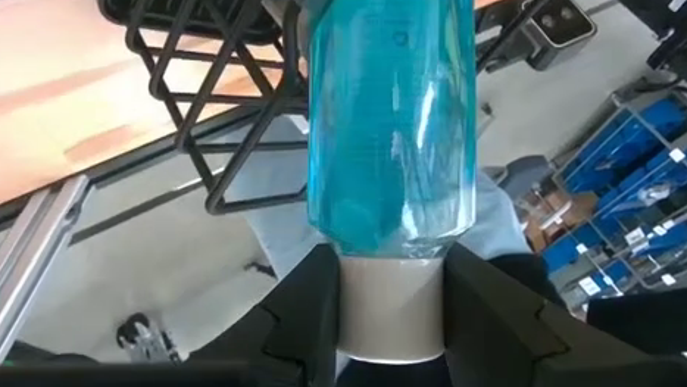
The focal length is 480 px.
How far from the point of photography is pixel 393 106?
9.0 cm

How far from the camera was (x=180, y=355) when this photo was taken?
3.08 m

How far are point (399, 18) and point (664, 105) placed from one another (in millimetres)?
4651

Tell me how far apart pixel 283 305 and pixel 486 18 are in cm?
31.4

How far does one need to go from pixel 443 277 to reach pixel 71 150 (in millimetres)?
204

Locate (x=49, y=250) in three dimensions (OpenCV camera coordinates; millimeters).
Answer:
(-146, 28, 236)

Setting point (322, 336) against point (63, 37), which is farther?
point (63, 37)

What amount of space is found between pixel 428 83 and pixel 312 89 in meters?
0.02

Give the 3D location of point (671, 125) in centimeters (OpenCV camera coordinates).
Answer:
(266.2, -55.0, 380.5)

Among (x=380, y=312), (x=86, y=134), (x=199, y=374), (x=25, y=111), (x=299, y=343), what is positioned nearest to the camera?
(x=199, y=374)

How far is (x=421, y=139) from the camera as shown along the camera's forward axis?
0.294 feet

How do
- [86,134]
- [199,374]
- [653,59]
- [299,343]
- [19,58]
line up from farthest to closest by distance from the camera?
[653,59] > [86,134] > [19,58] > [299,343] > [199,374]

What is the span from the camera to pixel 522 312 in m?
0.07

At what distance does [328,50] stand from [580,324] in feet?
0.21

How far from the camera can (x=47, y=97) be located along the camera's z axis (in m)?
0.20

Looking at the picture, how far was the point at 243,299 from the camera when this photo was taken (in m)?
3.26

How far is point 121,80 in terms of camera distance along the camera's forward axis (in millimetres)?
209

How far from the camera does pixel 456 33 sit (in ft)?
0.30

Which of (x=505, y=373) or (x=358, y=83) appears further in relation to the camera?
(x=358, y=83)

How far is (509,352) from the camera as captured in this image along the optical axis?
2.62 inches

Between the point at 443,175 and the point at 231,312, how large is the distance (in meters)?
3.38

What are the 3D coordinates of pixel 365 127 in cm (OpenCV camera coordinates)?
(0.4, -1.3, 9.0)

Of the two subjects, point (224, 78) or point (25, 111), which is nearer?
point (25, 111)
